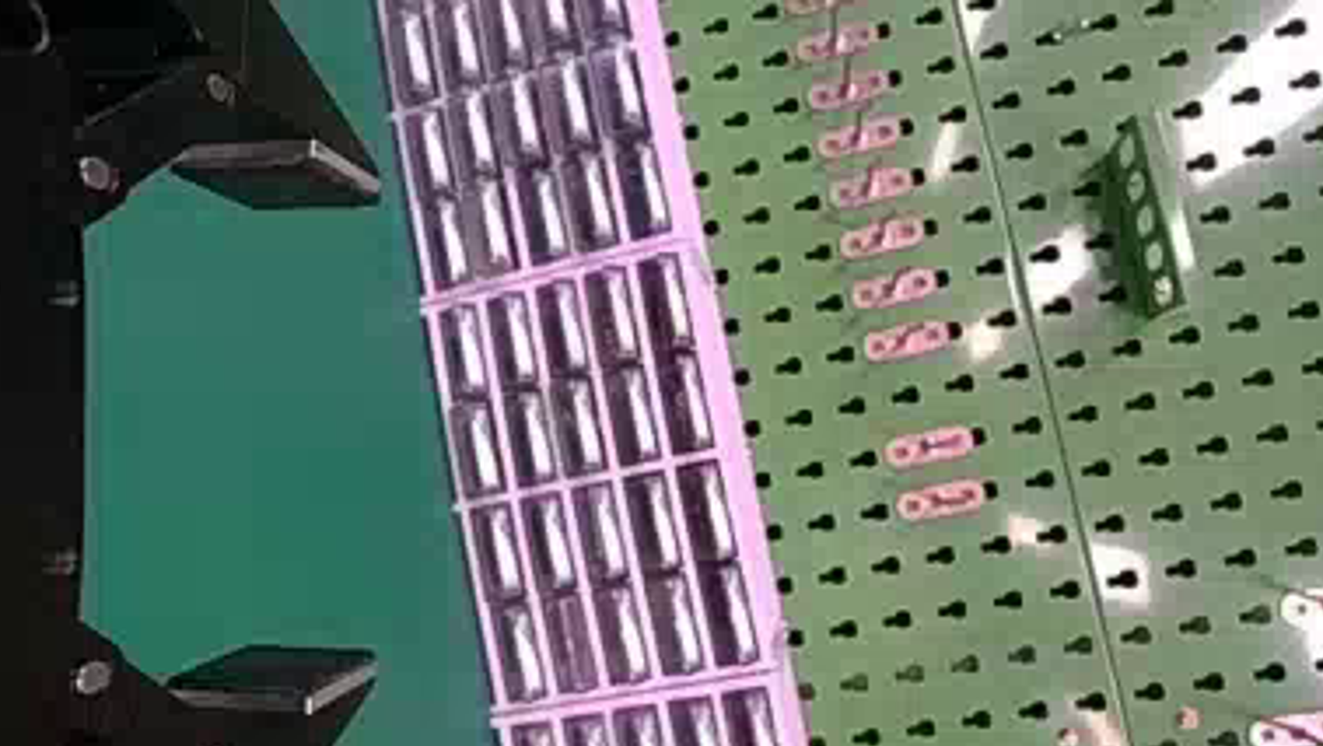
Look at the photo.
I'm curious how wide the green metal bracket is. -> 6.1 cm
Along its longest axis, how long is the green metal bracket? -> 16.3 cm
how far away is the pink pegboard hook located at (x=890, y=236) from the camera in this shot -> 70.9 cm
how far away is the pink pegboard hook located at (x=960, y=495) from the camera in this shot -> 68.6 cm
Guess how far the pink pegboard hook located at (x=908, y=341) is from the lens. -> 70.1 cm
